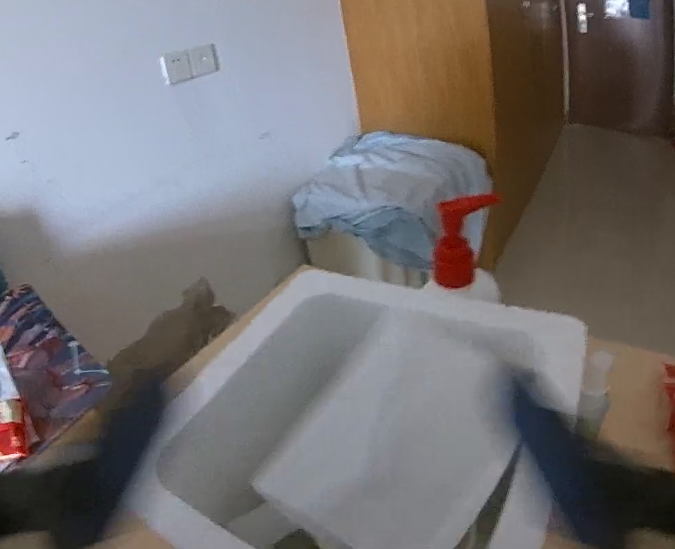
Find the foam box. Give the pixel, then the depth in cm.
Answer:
(226, 376), 20.3 cm

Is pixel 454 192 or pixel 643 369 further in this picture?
pixel 454 192

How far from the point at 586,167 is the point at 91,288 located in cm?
283.9

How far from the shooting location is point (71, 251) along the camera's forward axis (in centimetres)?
86.8

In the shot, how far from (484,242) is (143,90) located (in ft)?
4.186

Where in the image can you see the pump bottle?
[456,246]

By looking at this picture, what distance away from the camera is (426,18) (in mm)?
1268

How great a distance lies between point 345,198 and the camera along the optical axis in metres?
1.335

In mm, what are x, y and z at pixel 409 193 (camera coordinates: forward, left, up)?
(1262, -221, 247)

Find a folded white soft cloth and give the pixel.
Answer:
(391, 424)

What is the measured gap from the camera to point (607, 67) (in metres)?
2.699

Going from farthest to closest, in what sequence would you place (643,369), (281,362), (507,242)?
(507,242), (643,369), (281,362)

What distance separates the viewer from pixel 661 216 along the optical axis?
1791mm

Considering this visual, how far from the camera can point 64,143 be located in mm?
790

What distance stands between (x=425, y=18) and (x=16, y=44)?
127.9 cm

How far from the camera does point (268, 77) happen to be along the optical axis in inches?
48.64

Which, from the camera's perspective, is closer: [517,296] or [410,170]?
[410,170]

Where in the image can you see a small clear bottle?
(593, 383)

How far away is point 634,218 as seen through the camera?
1.829 metres

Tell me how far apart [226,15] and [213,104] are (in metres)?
0.280

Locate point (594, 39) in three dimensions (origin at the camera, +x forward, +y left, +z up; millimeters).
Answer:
(2630, -2162, 1932)
